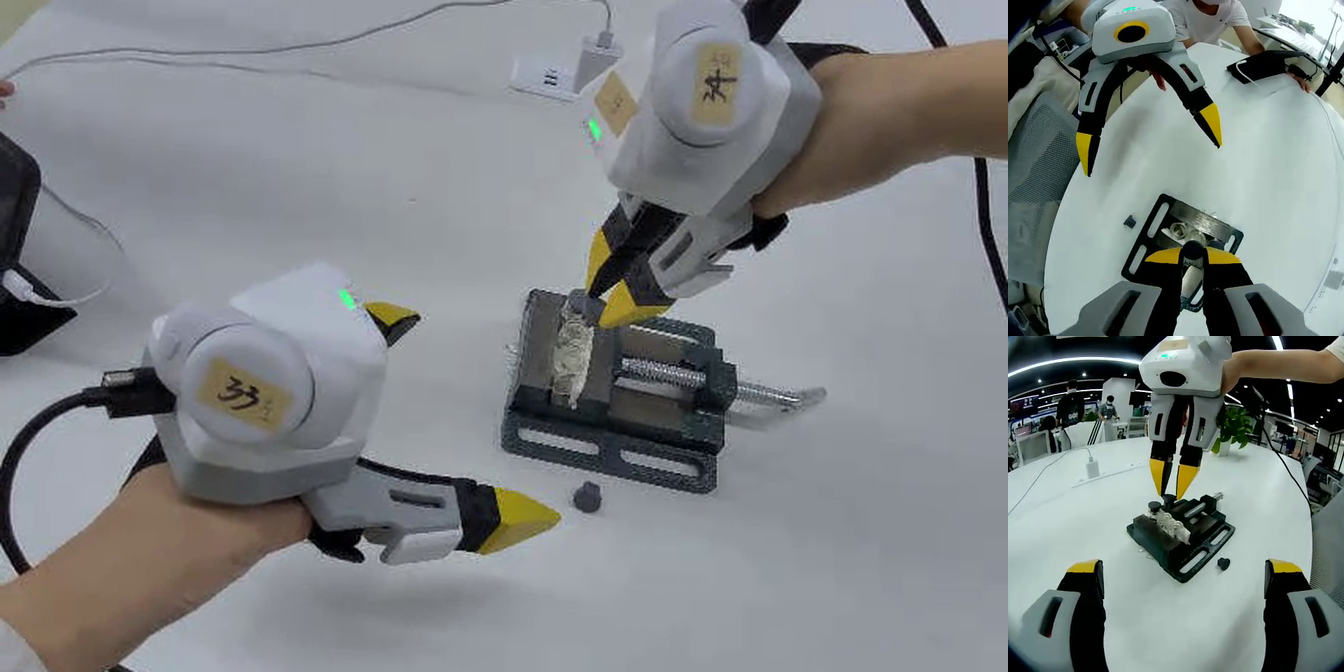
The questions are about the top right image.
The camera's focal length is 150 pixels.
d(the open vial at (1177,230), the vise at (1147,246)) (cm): 6.9
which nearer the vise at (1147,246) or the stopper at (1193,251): stopper
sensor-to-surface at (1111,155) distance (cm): 24.7
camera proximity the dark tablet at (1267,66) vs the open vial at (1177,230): open vial
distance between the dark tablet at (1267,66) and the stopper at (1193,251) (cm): 43.7
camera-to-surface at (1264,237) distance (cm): 17.6
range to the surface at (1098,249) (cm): 19.2
